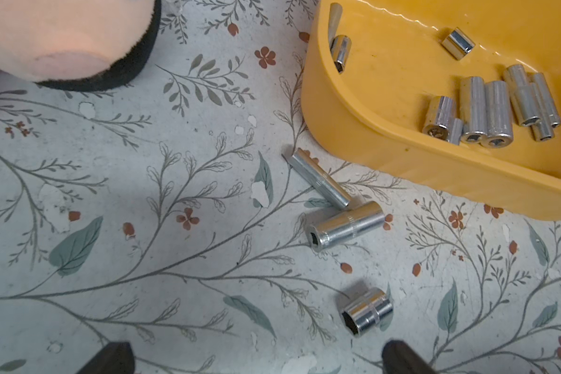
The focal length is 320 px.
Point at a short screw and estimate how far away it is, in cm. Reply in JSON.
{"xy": [366, 315], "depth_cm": 17.3}
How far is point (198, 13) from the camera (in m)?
0.23
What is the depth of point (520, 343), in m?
0.20
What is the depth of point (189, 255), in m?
0.18
